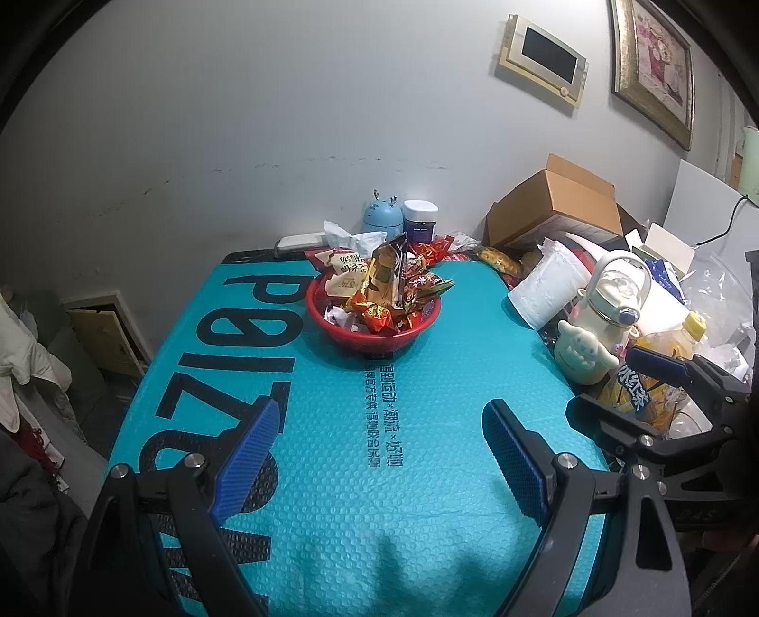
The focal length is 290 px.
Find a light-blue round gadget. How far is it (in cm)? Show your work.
Position in the image: (383, 215)
Edges: (365, 209), (403, 221)
Apparent size = √((403 − 365)² + (221 − 209)²) = 40 px
Actual size ≈ 8.0 cm
Distance = focal length × actual size ÷ apparent size = 290 × 8.0 ÷ 40 = 58.0 cm
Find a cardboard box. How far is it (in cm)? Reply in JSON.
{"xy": [565, 198], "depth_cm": 41.2}
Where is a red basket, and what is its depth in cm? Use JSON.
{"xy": [367, 343], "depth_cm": 33.0}
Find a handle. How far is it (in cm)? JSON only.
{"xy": [612, 256], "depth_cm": 26.0}
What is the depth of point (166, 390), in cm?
29.9
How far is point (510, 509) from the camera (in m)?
0.22
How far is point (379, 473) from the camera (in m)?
0.26
